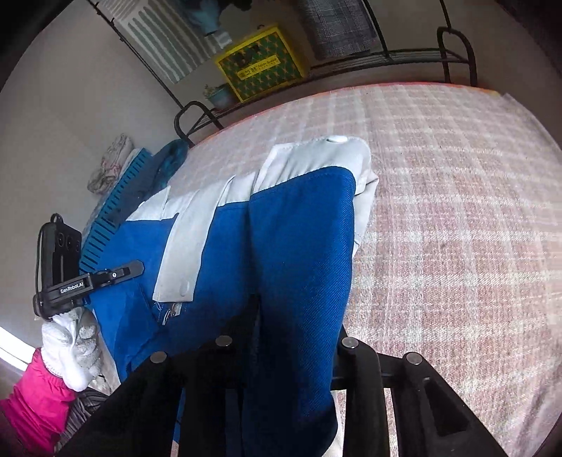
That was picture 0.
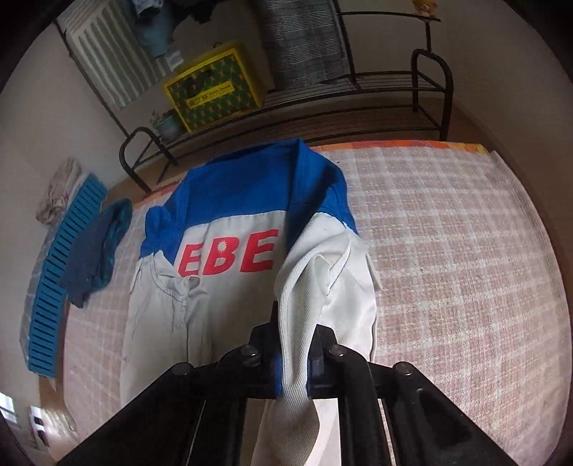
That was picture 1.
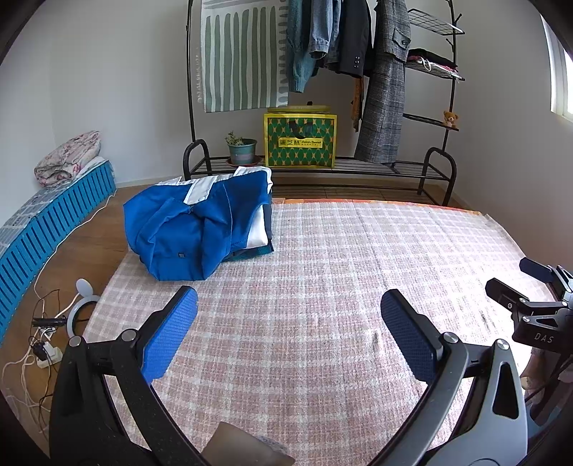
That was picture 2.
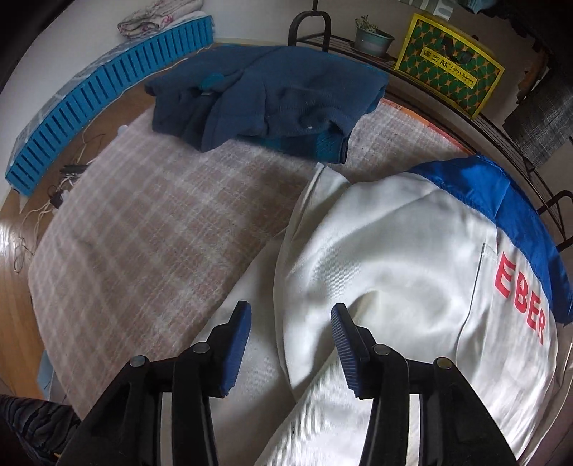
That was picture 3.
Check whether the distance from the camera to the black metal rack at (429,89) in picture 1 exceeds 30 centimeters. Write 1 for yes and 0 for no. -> 1
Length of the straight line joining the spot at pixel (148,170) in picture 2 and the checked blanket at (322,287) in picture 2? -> It's about 159.8 centimeters.
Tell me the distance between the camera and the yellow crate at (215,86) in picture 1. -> That's 58.4 centimeters.
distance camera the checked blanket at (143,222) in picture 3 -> Close to 18.7 centimeters.
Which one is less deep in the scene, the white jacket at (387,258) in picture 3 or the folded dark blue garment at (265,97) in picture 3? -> It's the white jacket.
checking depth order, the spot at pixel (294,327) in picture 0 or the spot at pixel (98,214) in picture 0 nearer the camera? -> The spot at pixel (294,327) in picture 0 is closest.
